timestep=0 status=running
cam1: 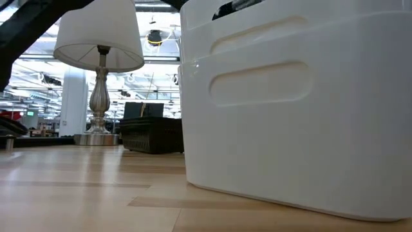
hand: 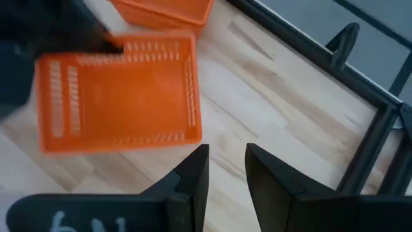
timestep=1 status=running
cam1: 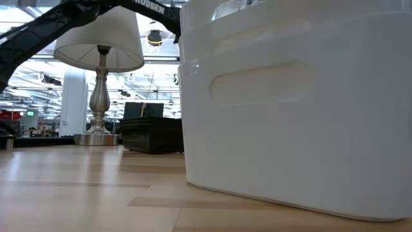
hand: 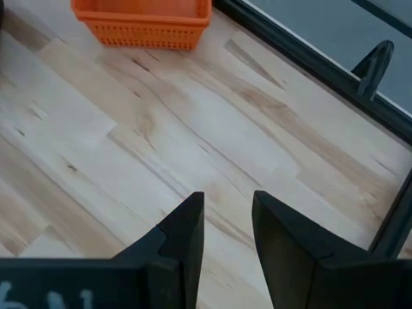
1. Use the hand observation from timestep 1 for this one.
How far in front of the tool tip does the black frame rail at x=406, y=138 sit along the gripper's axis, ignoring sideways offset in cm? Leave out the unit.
25.7
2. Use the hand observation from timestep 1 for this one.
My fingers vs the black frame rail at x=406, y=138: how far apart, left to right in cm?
26.0 to the right
